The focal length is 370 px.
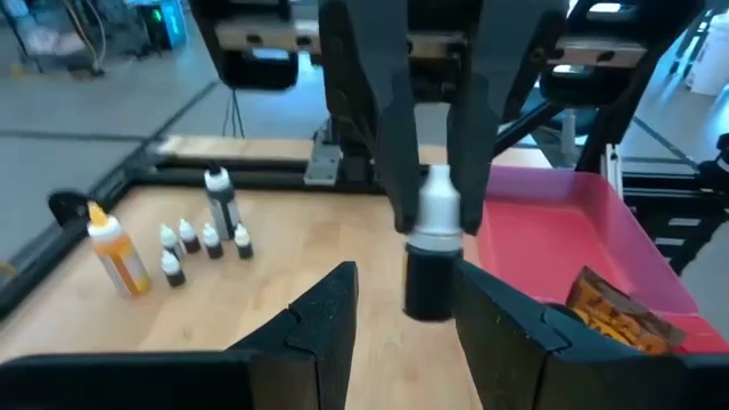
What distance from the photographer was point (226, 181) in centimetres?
45.8

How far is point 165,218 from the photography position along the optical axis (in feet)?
1.751

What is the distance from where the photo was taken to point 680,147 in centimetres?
250.5

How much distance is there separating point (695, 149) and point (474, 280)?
10.799ft

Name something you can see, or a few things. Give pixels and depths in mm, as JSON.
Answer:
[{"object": "small bottle", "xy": [429, 268], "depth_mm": 107}]

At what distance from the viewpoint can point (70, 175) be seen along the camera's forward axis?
2118 millimetres

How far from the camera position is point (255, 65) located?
0.554ft

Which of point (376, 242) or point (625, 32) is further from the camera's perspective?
point (376, 242)

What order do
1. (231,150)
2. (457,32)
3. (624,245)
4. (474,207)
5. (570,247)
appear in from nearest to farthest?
(474,207) → (457,32) → (624,245) → (570,247) → (231,150)

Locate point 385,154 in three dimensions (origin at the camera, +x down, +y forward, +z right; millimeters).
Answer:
(-17, 112, 5)

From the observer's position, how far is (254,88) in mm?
169

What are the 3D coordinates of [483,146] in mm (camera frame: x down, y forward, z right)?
(-19, 112, 35)

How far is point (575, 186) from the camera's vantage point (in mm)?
553

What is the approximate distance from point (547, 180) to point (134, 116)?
3.078 metres

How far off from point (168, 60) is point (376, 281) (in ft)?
14.309

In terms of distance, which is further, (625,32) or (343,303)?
(625,32)

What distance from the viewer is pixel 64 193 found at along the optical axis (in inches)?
20.15

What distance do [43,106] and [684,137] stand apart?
15.981ft
